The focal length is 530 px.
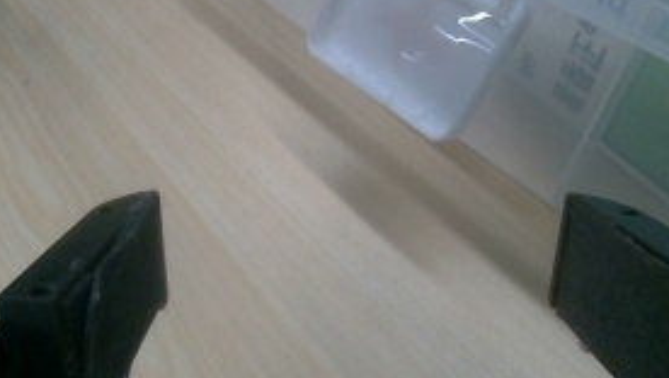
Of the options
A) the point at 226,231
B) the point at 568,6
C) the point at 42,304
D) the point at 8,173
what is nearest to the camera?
the point at 42,304

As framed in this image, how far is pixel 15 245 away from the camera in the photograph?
0.224m

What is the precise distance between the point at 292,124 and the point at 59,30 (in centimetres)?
16.2

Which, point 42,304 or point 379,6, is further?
point 379,6

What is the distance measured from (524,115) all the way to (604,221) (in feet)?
0.366

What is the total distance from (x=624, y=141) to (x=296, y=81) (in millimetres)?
146

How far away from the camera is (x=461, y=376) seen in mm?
181

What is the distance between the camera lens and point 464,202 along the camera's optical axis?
8.49 inches

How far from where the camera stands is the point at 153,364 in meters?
0.192

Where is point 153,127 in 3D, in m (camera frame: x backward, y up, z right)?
(-0.252, 0.030, -0.088)

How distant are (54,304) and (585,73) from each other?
6.07 inches

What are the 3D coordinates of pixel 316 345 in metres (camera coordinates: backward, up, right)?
(-0.190, -0.056, -0.007)

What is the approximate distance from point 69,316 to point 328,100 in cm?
19.7

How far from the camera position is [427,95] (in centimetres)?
16.7

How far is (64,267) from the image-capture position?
6.9 cm

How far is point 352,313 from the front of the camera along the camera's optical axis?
0.641 ft

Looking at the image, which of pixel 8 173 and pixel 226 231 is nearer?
pixel 226 231

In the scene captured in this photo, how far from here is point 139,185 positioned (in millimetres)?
235

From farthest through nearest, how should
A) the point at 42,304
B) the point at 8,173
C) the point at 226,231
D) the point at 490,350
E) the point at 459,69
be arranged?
the point at 8,173
the point at 226,231
the point at 490,350
the point at 459,69
the point at 42,304

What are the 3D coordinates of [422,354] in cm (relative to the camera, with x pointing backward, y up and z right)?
(-18.5, -5.8, 3.1)

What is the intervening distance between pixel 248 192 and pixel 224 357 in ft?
0.229

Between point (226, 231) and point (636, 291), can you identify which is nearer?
point (636, 291)

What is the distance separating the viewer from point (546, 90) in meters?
0.175
